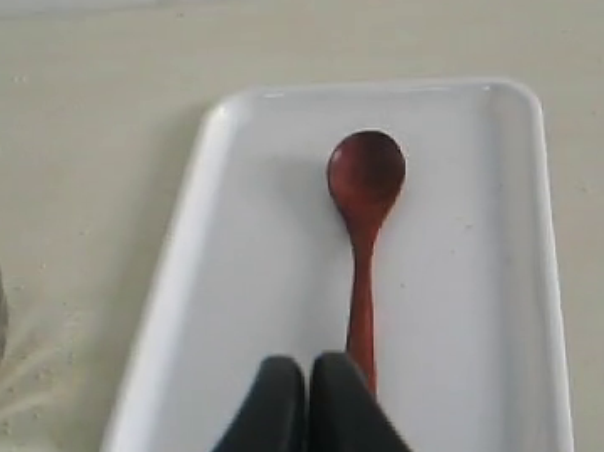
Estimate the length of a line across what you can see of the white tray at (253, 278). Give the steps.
Real size: about 19.8 cm
Edge pixels: (145, 310), (559, 310)
Size in the image = 559 - 145 = 414 px
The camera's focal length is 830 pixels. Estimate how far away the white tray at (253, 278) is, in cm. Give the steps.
Distance = focal length * real size / size in the image = 830 * 19.8 / 414 = 39.7 cm
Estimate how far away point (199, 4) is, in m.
0.61
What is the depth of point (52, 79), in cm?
57.9
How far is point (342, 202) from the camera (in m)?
0.44
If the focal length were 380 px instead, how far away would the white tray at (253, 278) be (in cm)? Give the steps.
Distance = focal length * real size / size in the image = 380 * 19.8 / 414 = 18.2 cm
